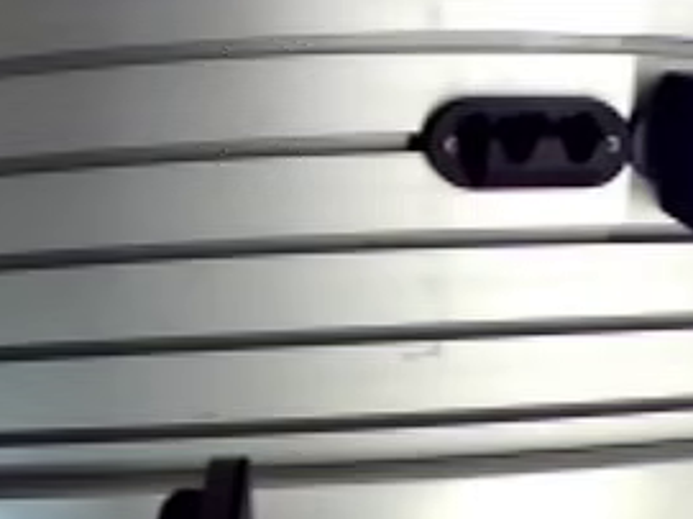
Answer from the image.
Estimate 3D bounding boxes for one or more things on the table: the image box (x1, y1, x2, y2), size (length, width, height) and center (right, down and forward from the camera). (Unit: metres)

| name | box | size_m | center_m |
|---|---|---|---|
| black oval plastic part | [419, 97, 627, 189] | [0.099, 0.043, 0.031] | [0.088, -0.059, 0.472] |

